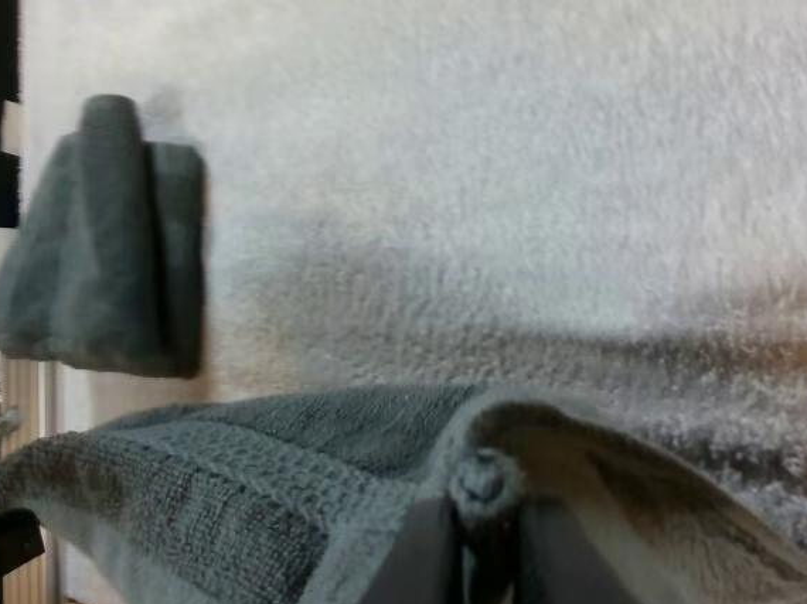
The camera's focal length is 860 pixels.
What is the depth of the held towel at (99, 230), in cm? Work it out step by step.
Physical span: about 16.9 cm
Edge pixels: (94, 370), (105, 95)
Span in pixels = sqrt((105 - 94)^2 + (370 - 95)^2) = 275 px
Distance = focal length * physical span / span in pixels = 860 * 16.9 / 275 = 52.9 cm
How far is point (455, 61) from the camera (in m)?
0.421
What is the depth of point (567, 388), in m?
0.380
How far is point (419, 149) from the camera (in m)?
0.436
